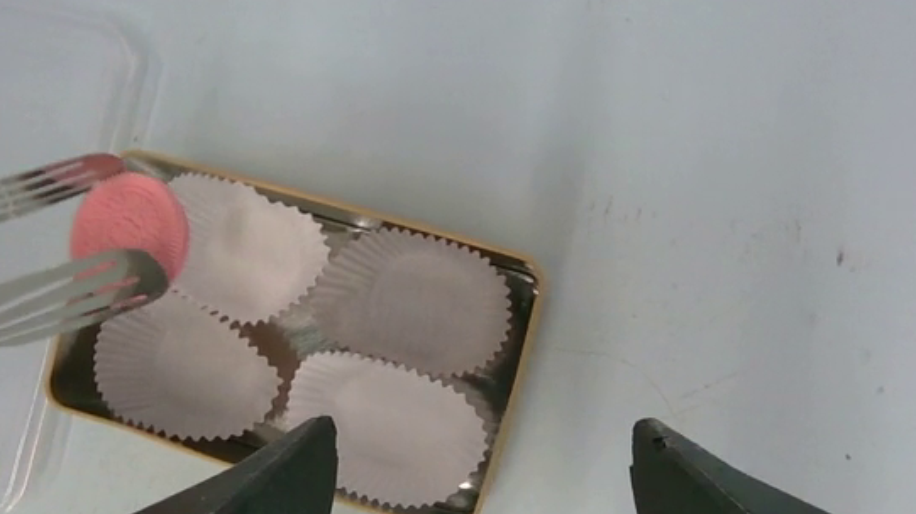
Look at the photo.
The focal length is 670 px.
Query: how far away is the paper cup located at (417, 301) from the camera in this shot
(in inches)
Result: It's roughly 11 in from the lens.
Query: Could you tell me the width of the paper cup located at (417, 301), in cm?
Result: It measures about 5 cm.
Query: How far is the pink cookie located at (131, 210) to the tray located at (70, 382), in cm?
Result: About 10 cm apart.
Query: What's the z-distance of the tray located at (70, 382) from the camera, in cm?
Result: Maybe 28 cm.
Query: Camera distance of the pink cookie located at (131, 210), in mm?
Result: Somewhere near 221 mm.
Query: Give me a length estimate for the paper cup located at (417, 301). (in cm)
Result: Around 8 cm long.
